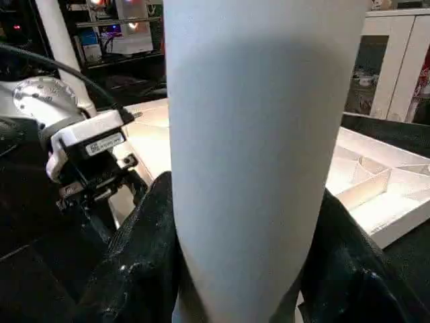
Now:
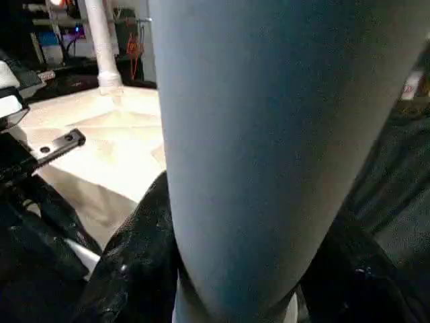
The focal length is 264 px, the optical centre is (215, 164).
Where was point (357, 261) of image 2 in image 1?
on the gripper
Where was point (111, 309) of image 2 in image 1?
on the gripper
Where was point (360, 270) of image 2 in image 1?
on the gripper
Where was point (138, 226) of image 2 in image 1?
on the gripper
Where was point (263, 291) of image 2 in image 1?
on the gripper
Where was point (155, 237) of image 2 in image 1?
on the gripper
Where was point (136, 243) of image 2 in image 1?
on the gripper
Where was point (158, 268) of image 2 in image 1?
on the gripper
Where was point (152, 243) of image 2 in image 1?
on the gripper
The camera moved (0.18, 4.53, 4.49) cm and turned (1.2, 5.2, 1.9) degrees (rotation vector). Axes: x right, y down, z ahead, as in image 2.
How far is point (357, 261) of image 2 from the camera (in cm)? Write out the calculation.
Match in image 1: it moves with the camera, so can't triangulate
Depth by eye: about 6.3 cm
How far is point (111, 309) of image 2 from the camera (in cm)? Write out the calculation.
Match in image 1: it moves with the camera, so can't triangulate
Depth by eye: about 5.2 cm
